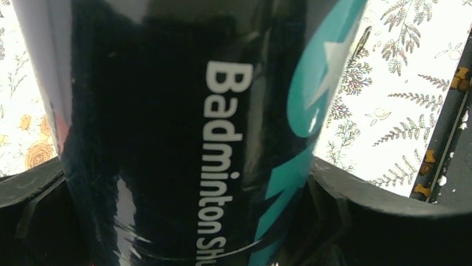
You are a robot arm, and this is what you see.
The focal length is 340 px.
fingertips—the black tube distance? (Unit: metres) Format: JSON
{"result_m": 0.106}
